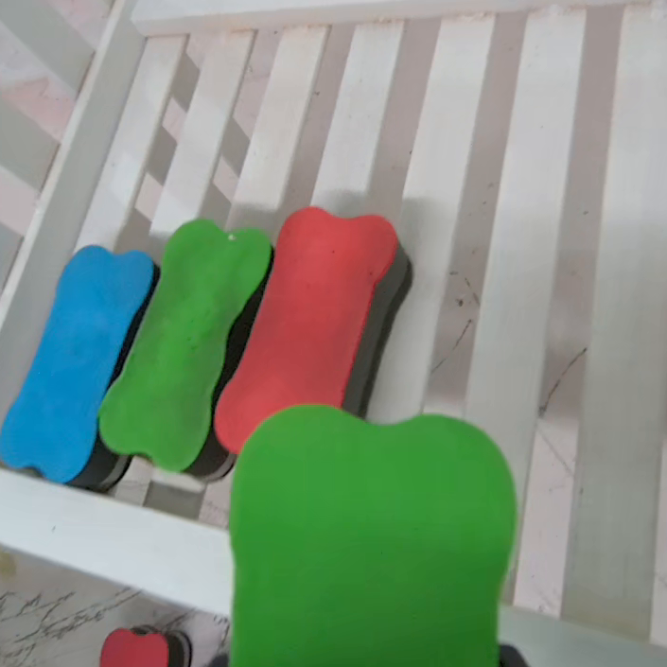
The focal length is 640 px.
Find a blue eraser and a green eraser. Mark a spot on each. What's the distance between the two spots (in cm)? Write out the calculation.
Blue eraser: at (53, 445), depth ≈ 19.1 cm
Green eraser: at (375, 512), depth ≈ 8.3 cm
Offset across the image ≈ 9.4 cm
Depth offset = 19.1 − 8.3 = 10.8 cm
Total distance = √(offset across the image² + depth offset²) = √(9.4² + 10.8²) = 14.3 cm
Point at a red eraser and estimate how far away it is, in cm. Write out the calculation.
Location: (337, 288)
Opposite edges: (257, 316), (375, 359)
Span in pixels = √((375 − 257)² + (359 − 316)²) = 126 px
Real span ≈ 3.5 cm
Depth = focal length × real span / span in pixels = 640 × 3.5 / 126 = 17.8 cm
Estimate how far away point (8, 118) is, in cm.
21.9
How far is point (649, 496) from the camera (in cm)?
15.3
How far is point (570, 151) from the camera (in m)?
0.19
